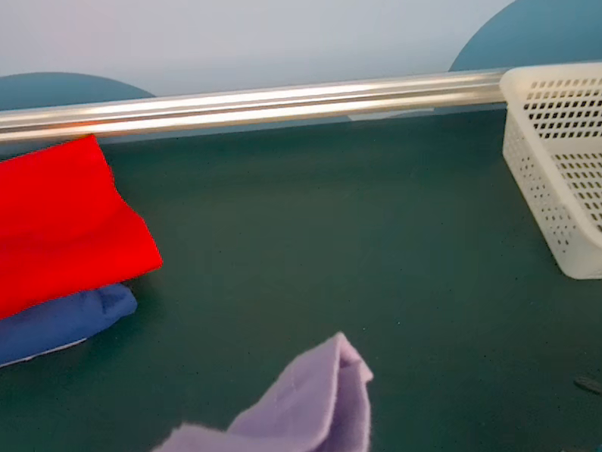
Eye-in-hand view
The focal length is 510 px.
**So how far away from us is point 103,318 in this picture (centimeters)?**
About 49.0 centimeters

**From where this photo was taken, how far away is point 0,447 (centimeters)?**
About 44.6 centimeters

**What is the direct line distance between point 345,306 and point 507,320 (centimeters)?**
About 16.9 centimeters

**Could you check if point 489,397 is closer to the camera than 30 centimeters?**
No

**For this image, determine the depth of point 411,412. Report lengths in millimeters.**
About 530 millimeters

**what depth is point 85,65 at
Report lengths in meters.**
About 0.581 meters

